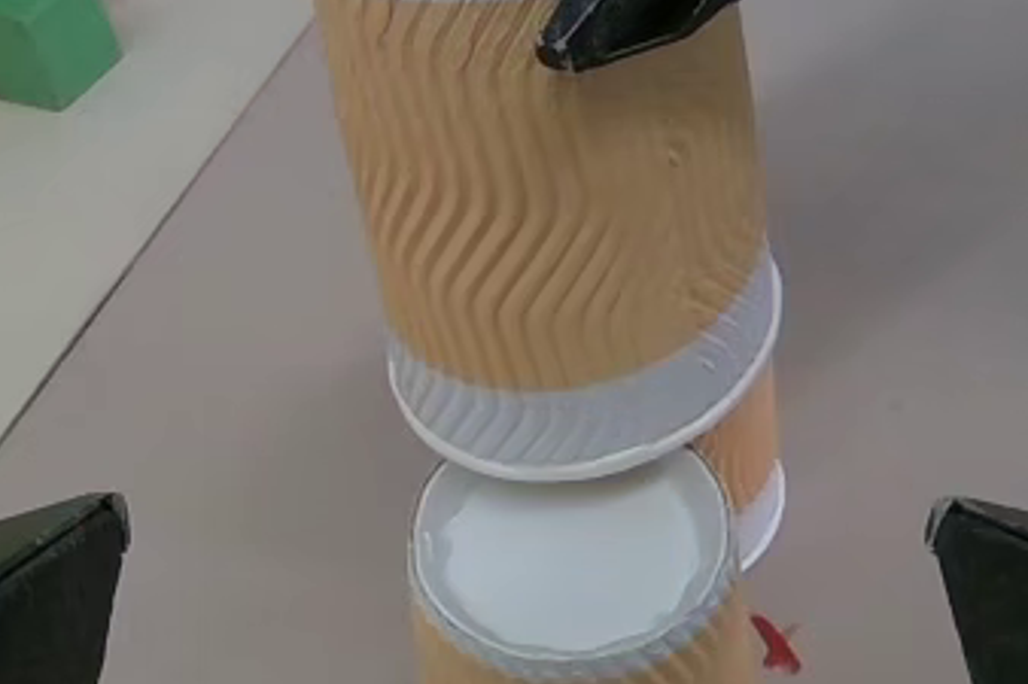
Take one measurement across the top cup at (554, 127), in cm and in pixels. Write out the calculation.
Real span ≈ 5.8 cm
Endpoints: (355, 169), (751, 86)
Span in the image = √((751 − 355)² + (169 − 86)²) = 405 px
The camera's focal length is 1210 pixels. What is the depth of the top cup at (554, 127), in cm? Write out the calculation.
Depth = focal length × real span / span in the image = 1210 × 5.8 / 405 = 17.3 cm
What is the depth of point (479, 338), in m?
0.183
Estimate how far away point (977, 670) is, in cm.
9.6
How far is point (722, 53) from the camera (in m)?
0.166
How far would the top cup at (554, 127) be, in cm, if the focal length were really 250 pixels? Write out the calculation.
Depth = focal length × real span / span in the image = 250 × 5.8 / 405 = 3.6 cm
